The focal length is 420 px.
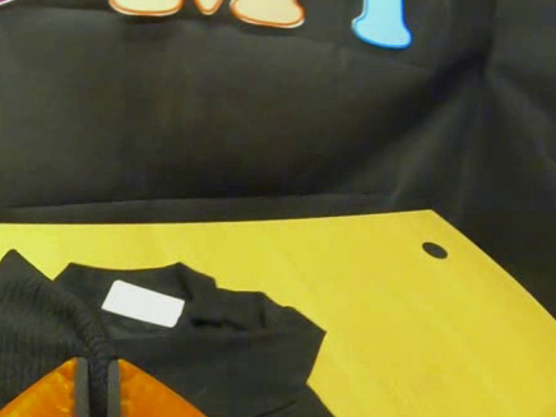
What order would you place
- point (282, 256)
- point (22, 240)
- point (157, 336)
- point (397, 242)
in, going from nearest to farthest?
point (157, 336), point (22, 240), point (282, 256), point (397, 242)

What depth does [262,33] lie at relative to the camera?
2.067ft

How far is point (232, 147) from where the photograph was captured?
0.698m

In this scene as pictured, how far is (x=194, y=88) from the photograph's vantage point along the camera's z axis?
613 millimetres

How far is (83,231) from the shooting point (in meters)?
0.495

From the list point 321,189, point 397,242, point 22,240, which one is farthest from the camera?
point 321,189

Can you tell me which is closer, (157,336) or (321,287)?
(157,336)

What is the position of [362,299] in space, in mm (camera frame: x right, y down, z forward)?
(115, 125, 498)

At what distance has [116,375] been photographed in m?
0.121

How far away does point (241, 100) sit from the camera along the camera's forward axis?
0.665 meters

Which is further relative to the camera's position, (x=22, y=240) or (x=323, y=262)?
(x=323, y=262)

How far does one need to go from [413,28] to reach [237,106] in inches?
18.82

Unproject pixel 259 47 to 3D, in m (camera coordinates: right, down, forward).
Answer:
(-0.013, -0.302, 0.639)

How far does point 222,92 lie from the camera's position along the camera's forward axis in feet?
2.103

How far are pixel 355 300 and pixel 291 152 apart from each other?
1.230ft

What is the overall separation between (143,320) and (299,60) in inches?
21.87

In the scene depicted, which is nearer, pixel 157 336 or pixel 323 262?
pixel 157 336

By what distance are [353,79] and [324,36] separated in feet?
0.383

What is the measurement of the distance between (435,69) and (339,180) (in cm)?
38.9

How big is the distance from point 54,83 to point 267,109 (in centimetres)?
36.5

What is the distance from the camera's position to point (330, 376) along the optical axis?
36.8 centimetres

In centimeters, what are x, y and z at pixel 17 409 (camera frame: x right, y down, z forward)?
(-6.8, 7.1, 8.7)

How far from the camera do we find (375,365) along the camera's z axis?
1.289 ft
